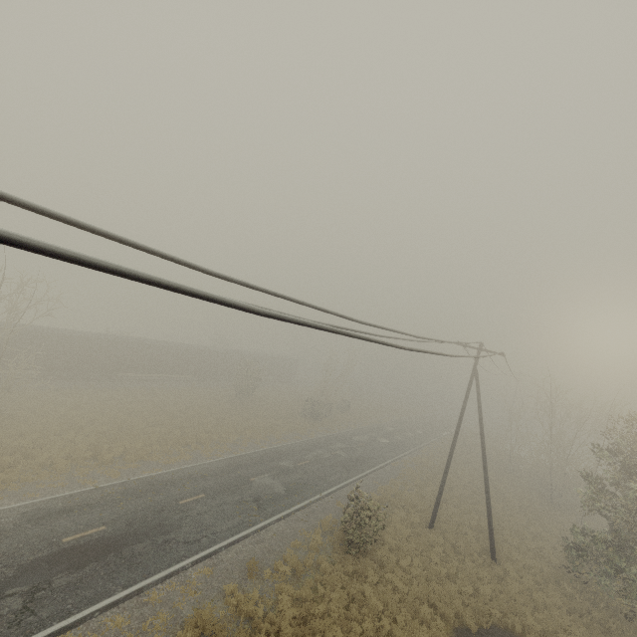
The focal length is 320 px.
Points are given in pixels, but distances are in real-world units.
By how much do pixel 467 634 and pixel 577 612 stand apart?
7.03 metres

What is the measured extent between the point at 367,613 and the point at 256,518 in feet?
22.8

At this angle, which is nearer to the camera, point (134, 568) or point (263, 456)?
point (134, 568)

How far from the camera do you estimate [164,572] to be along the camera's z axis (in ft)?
40.4

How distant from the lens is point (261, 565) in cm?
1402

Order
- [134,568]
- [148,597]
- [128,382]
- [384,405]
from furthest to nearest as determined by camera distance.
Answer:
[384,405]
[128,382]
[134,568]
[148,597]

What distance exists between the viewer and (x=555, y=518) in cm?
2662

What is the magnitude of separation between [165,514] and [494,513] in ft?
76.8

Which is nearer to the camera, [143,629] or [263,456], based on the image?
[143,629]

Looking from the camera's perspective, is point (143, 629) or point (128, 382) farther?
point (128, 382)

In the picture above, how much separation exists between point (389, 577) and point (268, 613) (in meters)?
5.93

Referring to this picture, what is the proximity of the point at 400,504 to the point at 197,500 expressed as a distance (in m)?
13.8

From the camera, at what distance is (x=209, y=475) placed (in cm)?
2031

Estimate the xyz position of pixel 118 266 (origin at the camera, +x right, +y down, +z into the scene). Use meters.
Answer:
(-1.29, -0.34, 2.07)

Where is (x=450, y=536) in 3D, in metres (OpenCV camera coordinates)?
(8.02, 13.28, 19.36)

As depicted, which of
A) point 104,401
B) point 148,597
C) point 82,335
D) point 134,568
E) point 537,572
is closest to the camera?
point 148,597

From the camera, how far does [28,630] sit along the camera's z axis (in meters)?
9.27

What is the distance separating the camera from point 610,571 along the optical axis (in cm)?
1512
